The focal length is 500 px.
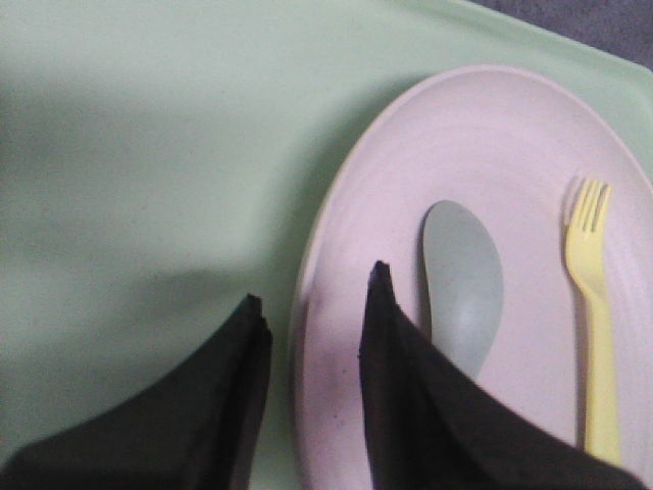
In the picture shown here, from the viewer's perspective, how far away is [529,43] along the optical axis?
0.846 ft

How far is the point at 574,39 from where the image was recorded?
29.9cm

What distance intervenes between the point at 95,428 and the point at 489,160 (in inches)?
7.47

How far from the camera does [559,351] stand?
232 mm

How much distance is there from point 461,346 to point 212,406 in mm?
122

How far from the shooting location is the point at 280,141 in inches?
6.53

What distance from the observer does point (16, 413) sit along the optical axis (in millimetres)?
116

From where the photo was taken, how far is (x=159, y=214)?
14.1 centimetres

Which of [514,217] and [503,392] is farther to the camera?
[514,217]

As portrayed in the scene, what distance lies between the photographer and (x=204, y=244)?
14.6cm

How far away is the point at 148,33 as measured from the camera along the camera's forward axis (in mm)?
148

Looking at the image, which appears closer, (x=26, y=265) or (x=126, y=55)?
(x=26, y=265)

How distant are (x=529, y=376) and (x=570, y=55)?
0.576ft

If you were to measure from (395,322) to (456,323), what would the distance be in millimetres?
75

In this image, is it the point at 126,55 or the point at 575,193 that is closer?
the point at 126,55

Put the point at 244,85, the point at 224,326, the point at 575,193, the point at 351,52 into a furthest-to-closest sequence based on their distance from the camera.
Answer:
the point at 575,193 → the point at 351,52 → the point at 244,85 → the point at 224,326

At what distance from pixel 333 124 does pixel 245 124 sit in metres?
0.04

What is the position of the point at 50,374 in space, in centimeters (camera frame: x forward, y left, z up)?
(12.1, 6.6, -3.6)

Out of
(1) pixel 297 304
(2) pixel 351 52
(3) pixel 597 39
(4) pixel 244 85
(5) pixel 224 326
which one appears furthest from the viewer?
(3) pixel 597 39

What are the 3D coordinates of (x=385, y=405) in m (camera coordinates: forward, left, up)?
(0.107, -0.012, -0.039)

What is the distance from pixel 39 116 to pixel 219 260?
6.0cm

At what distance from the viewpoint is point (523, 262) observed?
0.748 ft

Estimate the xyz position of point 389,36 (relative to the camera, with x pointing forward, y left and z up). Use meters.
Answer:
(0.203, -0.025, 0.075)
